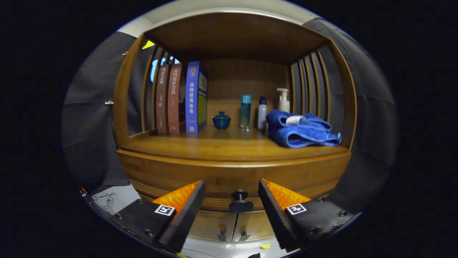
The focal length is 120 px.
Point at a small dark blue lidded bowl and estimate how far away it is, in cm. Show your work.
Position in the image: (221, 120)
Endpoints: (214, 126), (228, 115)
Span in pixels = √((228 - 214)² + (126 - 115)²) = 18 px
Actual span ≈ 6.4 cm
Depth = focal length · actual span / span in pixels = 120 · 6.4 / 18 = 42.7 cm
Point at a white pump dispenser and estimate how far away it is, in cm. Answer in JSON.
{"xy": [284, 100], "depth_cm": 39.7}
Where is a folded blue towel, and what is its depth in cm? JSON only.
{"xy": [302, 132], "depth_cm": 21.0}
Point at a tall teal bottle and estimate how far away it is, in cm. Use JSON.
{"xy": [246, 111], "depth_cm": 40.5}
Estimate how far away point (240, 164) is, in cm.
16.3
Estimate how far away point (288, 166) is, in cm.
15.7
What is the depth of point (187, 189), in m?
0.11
